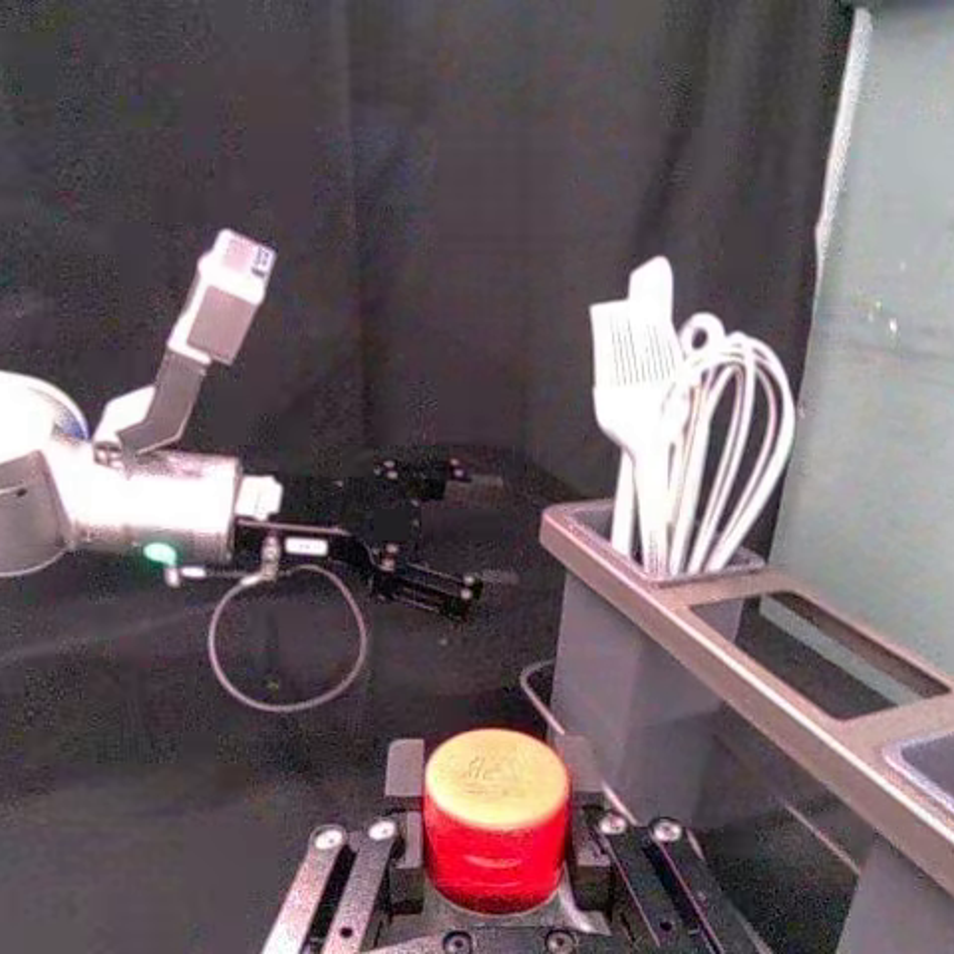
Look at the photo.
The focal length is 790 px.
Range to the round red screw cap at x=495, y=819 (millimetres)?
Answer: 121 millimetres
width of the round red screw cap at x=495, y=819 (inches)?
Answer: 0.9 inches
